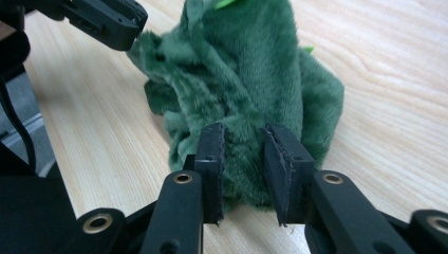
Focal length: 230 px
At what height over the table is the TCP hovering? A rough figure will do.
55mm
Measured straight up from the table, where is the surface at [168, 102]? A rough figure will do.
29mm
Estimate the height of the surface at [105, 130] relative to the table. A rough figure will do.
0mm
